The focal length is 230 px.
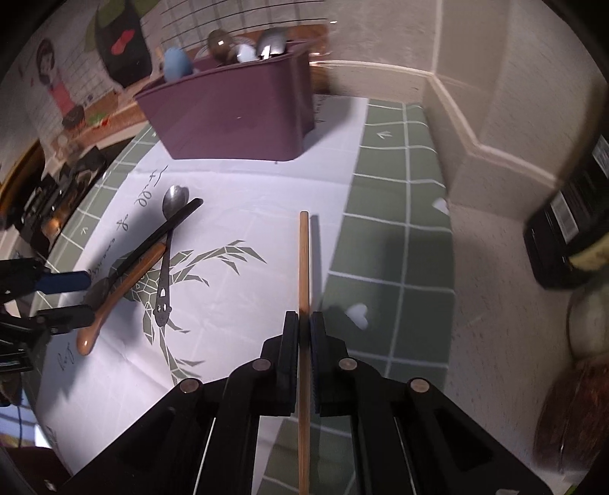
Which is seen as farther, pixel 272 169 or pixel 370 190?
pixel 272 169

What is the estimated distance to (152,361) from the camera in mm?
132

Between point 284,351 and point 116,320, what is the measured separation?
169mm

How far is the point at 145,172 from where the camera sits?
244 millimetres

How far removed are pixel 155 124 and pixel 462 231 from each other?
32.7cm

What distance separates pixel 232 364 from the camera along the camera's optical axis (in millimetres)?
129

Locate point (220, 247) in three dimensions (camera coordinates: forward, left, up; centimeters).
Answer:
(17.2, 6.5, 0.8)

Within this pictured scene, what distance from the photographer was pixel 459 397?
3.99 inches

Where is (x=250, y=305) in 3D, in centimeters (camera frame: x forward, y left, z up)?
(14.8, 3.5, -3.0)

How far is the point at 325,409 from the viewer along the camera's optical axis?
0.223 ft

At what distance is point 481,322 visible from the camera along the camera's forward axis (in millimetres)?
121

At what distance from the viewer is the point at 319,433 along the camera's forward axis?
4.04 inches

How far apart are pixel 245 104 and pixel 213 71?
1.67 inches

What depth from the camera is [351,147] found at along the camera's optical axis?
0.705 feet

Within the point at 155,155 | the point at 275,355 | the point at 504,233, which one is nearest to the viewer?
the point at 275,355

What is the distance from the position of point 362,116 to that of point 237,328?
26.7 centimetres

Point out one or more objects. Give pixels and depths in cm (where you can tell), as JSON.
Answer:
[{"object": "wooden chopstick", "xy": [303, 267], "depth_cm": 14.6}, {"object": "dark bottle", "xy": [571, 229]}, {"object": "black-handled utensil", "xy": [160, 236], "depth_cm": 18.5}, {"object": "brown wooden spoon", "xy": [122, 289], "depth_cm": 16.1}, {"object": "purple utensil bin", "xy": [232, 114], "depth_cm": 17.2}]
